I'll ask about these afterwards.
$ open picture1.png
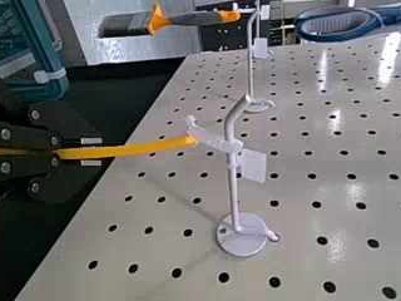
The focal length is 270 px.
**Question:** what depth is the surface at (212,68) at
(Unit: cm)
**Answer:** About 42.8 cm

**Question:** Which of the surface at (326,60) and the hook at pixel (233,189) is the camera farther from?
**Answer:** The surface at (326,60)

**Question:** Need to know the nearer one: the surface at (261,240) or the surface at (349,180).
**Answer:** The surface at (261,240)

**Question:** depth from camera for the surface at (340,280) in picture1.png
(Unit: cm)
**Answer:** About 14.3 cm

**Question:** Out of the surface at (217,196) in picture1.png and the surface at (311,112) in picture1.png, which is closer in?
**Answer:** The surface at (217,196) in picture1.png

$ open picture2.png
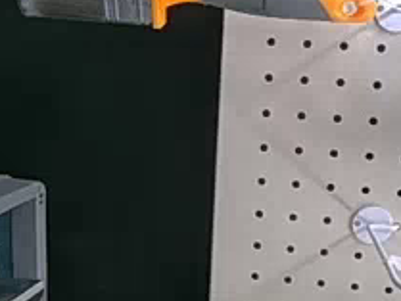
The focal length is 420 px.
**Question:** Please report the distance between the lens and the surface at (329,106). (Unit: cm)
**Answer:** About 32.7 cm

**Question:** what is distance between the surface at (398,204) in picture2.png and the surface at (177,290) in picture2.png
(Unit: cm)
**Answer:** About 21.9 cm

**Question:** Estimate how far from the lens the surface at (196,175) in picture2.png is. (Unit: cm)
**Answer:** About 38.0 cm

